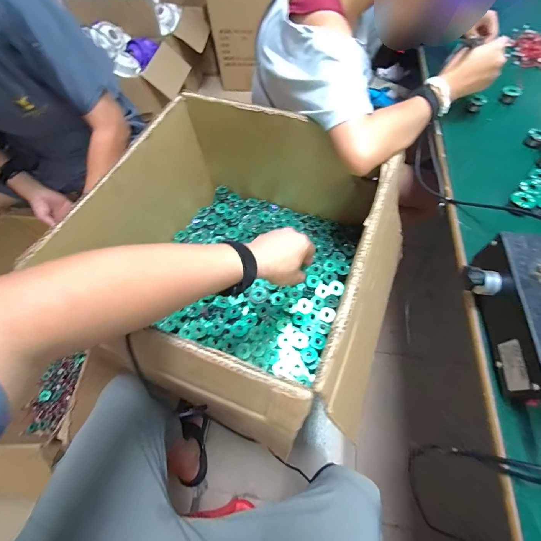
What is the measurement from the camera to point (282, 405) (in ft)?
1.01

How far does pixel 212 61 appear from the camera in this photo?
1.97 meters

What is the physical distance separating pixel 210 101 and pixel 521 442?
2.308 ft

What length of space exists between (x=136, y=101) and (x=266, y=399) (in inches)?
67.49

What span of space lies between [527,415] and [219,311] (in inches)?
19.66

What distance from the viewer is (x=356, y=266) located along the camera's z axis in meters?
0.36

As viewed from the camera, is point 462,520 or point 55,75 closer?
point 55,75

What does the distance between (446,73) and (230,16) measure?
5.973ft

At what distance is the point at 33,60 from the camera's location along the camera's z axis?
22.23 inches

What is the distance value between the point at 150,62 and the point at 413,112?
1.61m

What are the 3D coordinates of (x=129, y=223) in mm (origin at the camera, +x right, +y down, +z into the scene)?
(-282, -94, 570)

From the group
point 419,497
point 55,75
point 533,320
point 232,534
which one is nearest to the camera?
point 533,320

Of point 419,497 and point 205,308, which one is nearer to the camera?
point 205,308

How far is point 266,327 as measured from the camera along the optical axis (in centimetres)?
59.3

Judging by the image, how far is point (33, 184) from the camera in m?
0.85

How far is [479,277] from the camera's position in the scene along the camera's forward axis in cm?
33.3

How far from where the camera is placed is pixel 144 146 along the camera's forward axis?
1.710ft

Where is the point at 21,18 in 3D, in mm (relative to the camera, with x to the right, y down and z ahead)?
(-444, -448, 507)

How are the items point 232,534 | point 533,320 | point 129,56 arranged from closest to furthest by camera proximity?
point 533,320, point 232,534, point 129,56

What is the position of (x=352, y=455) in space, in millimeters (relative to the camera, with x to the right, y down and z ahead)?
(272, 614, 941)

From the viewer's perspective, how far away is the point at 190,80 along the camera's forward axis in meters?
2.09

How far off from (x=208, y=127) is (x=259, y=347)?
1.638 ft

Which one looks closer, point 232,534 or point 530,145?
point 232,534
